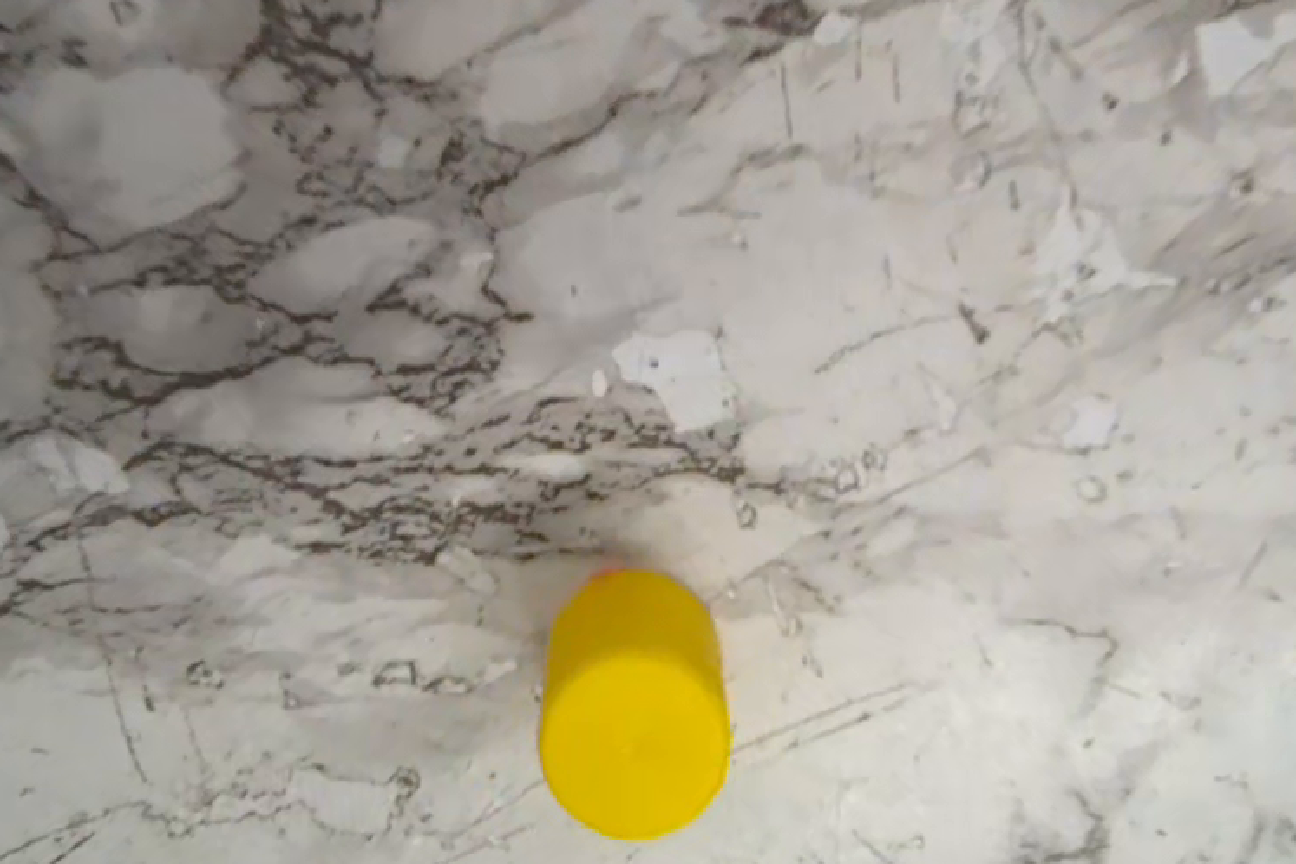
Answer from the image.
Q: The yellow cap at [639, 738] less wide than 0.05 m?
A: yes
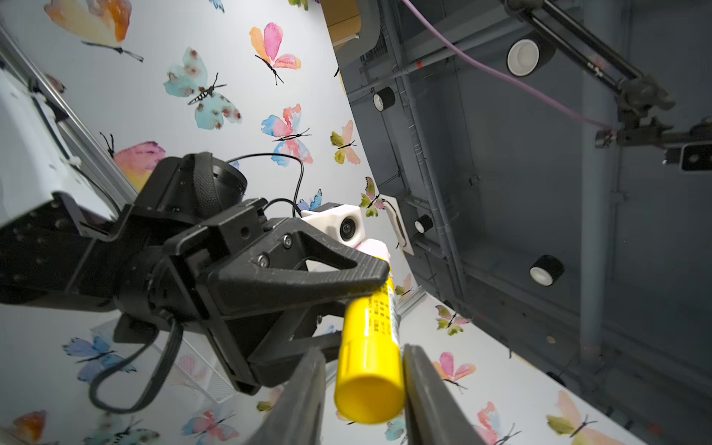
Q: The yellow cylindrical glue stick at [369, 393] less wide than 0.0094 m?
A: no
